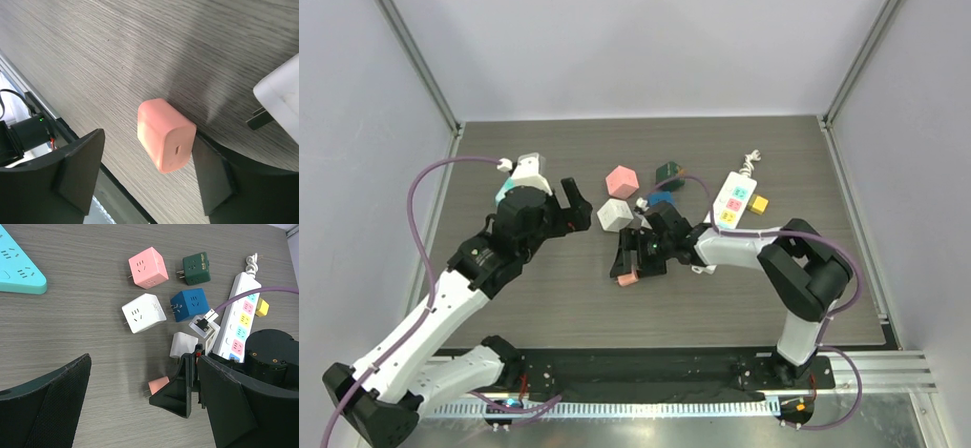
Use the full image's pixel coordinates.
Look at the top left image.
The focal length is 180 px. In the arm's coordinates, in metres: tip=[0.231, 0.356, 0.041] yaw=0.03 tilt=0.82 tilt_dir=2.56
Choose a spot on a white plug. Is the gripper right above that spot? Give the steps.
White plug: at (281, 100)
Spot straight below the gripper: (146, 133)
Offset right in the image: about 0.081 m
Offset up in the image: about 0.053 m
Image right, in the arm's axes = (cos(yaw), sin(yaw)) = (cos(0.03), sin(0.03)) = (1.000, 0.030)
Image up, in the arm's axes = (-sin(yaw), cos(yaw)) = (-0.030, 1.000)
Move = offset right * image right + offset up * image up = 0.081 * (1.000, 0.030) + 0.053 * (-0.030, 1.000) = (0.079, 0.055) m
Goal = tip + move = (0.231, 0.356) + (0.079, 0.055) = (0.310, 0.411) m
Length of the move = sqrt(0.079^2 + 0.055^2) = 0.096 m
Lined up (within 0.02 m)? 0.096 >= 0.02, so no
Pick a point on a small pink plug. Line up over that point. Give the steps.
Small pink plug: at (166, 135)
Spot straight below the gripper: (146, 133)
Offset right in the image: about 0.026 m
Offset up in the image: about 0.014 m
Image right, in the arm's axes = (cos(yaw), sin(yaw)) = (cos(0.03), sin(0.03)) = (1.000, 0.030)
Image up, in the arm's axes = (-sin(yaw), cos(yaw)) = (-0.030, 1.000)
Move = offset right * image right + offset up * image up = 0.026 * (1.000, 0.030) + 0.014 * (-0.030, 1.000) = (0.026, 0.015) m
Goal = tip + move = (0.231, 0.356) + (0.026, 0.015) = (0.257, 0.371) m
Length of the move = sqrt(0.026^2 + 0.015^2) = 0.030 m
Lined up already (within 0.02 m)? 0.030 >= 0.02, so no
